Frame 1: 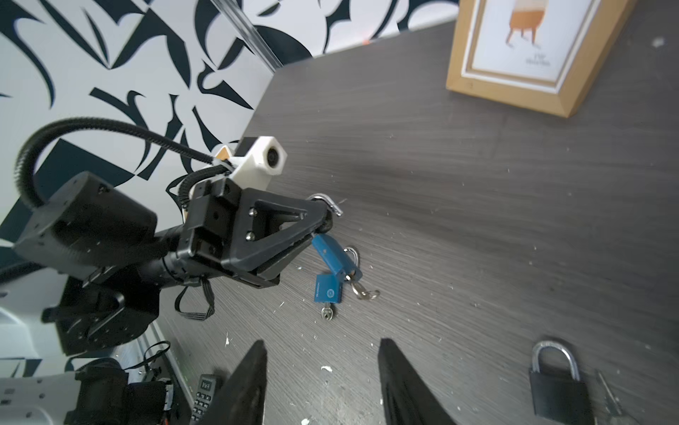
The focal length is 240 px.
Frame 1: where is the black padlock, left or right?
Right
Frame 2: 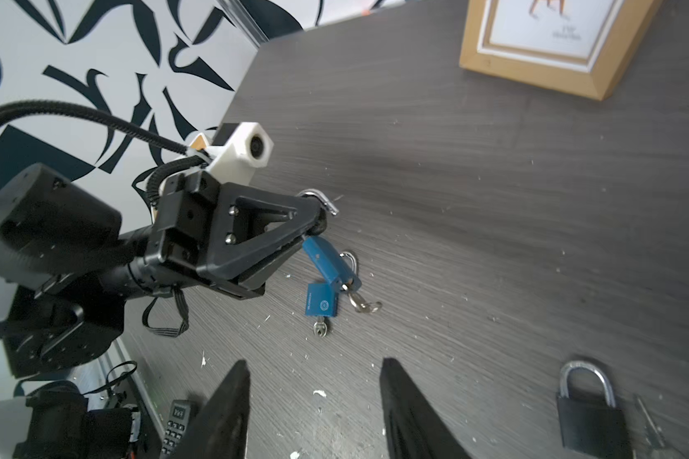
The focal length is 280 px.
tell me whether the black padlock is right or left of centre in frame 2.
Right
